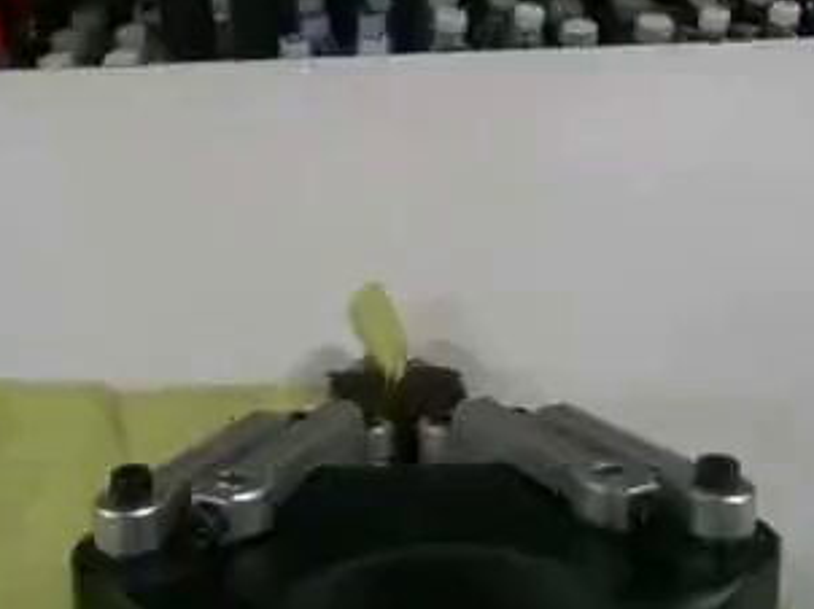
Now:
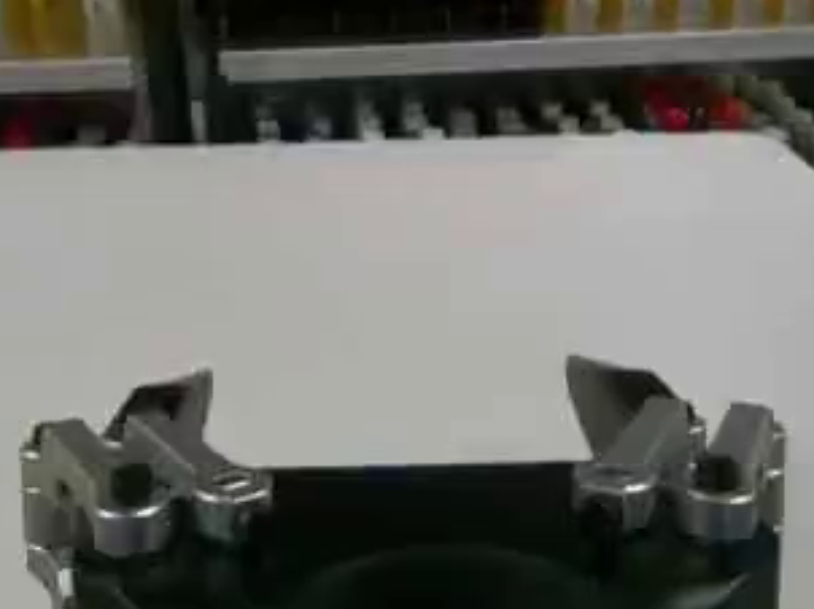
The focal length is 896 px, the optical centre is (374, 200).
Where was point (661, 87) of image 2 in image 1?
out of view
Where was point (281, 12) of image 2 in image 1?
out of view
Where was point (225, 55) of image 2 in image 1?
out of view
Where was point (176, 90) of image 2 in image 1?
out of view
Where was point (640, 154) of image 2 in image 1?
out of view
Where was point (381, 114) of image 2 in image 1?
out of view
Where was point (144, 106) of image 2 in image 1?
out of view
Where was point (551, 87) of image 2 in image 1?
out of view
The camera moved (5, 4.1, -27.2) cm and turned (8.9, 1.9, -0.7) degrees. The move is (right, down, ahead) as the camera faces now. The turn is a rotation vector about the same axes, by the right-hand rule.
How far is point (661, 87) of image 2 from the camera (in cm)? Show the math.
Same point in image 1: out of view, so can't triangulate
Depth by eye ≈ 132.4 cm
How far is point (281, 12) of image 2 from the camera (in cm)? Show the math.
Same point in image 1: out of view, so can't triangulate
Depth by eye ≈ 116.0 cm
